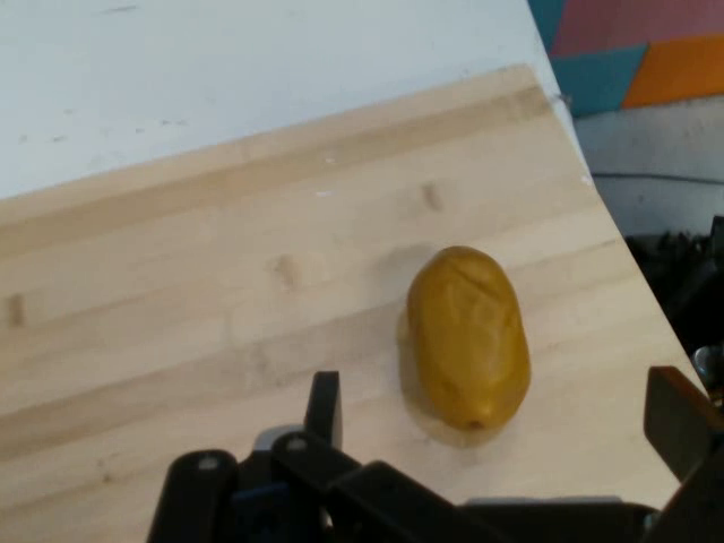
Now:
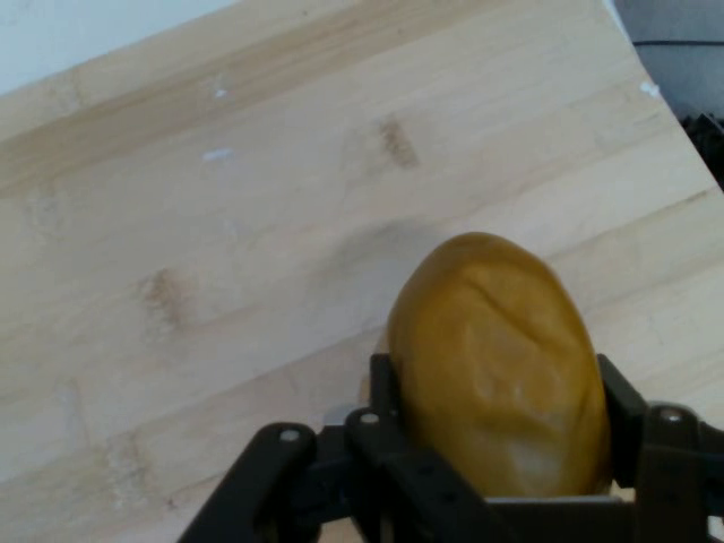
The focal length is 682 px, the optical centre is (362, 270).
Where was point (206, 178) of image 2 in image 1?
[315, 207]
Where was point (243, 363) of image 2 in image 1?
[328, 311]
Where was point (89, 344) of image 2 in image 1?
[238, 292]
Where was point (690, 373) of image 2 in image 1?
[593, 340]
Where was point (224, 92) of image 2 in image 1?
[332, 159]
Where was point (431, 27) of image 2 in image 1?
[459, 134]
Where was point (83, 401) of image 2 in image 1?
[232, 323]
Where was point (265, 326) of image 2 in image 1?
[342, 292]
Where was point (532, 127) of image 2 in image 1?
[514, 195]
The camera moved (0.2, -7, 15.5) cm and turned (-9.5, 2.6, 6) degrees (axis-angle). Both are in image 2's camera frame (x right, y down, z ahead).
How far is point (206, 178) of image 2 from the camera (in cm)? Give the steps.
Same point in image 1: (315, 207)
Lens distortion: small
Corrected for the turn = (315, 207) rotated by (9.5, -2.6, -6) degrees = (269, 97)
Parallax in y = 97 - 178 = -81 px
Pixels from centre = 97 - 270 = -173 px
Depth = (focal length · move down - pixels from centre · move ahead) / parallax = (682 · (-7) - (-173) · 15.5) / (-81) = (-4774 - (-2681.5)) / (-81) = -2092.5 / (-81) = 25.8 cm
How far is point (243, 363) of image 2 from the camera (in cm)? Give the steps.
Same point in image 1: (328, 311)
Lens distortion: small
Corrected for the turn = (328, 311) rotated by (9.5, -2.6, -6) degrees = (295, 203)
Parallax in y = 203 - 363 = -160 px
Pixels from centre = 203 - 270 = -67 px
Depth = (focal length · move down - pixels from centre · move ahead) / parallax = (682 · (-7) - (-67) · 15.5) / (-160) = (-4774 - (-1038.5)) / (-160) = -3735.5 / (-160) = 23.3 cm
